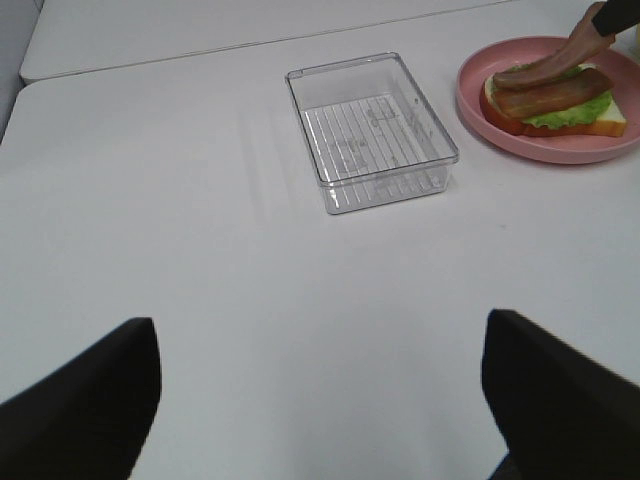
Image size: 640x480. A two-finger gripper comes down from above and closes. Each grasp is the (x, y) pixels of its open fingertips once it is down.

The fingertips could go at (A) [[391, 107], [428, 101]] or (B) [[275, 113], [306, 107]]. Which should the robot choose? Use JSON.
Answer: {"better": "A", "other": "off_balance"}

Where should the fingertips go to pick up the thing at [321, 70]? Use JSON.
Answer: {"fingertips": [[393, 115], [446, 125]]}

